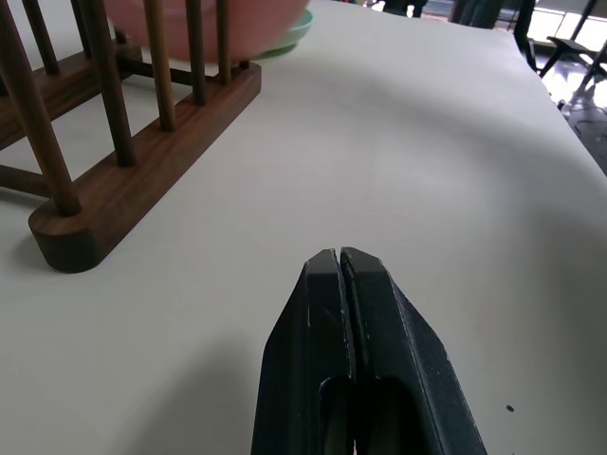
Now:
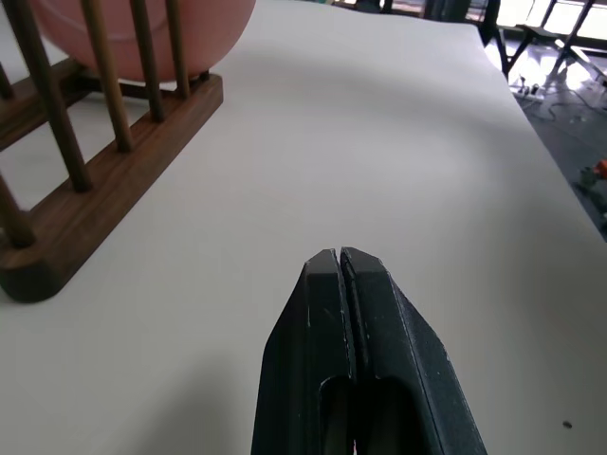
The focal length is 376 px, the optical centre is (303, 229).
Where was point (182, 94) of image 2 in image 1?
[223, 80]
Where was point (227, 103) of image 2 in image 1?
[263, 95]
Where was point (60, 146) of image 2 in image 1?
[109, 117]
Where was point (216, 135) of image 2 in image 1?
[254, 123]
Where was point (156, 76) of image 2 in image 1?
[202, 57]
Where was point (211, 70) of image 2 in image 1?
[252, 61]
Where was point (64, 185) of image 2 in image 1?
[108, 158]
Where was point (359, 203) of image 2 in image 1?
[400, 198]
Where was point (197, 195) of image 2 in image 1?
[236, 180]
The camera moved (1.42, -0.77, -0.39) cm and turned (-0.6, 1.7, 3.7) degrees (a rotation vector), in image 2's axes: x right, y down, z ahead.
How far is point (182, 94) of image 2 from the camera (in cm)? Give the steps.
Match in image 1: (223, 80)
Lens distortion: small
With the camera's turn undone = (223, 80) rotated by (0.6, -1.7, -3.7) degrees = (201, 80)
Disparity in x = 201 − 182 = 19 px
Pixels from centre = 201 − 303 = -102 px
Depth = (focal length × move right − pixels from centre × move ahead) / disparity = (376 × 1.42 − (-102) × (-0.39)) / 19 = (533.92 − 39.78) / 19 = 494.14 / 19 = 26.0 cm
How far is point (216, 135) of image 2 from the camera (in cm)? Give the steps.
Match in image 1: (254, 123)
Lens distortion: small
With the camera's turn undone = (254, 123) rotated by (0.6, -1.7, -3.7) degrees = (236, 122)
Disparity in x = 236 − 216 = 20 px
Pixels from centre = 236 − 303 = -67 px
Depth = (focal length × move right − pixels from centre × move ahead) / disparity = (376 × 1.42 − (-67) × (-0.39)) / 20 = (533.92 − 26.13) / 20 = 507.79 / 20 = 25.4 cm
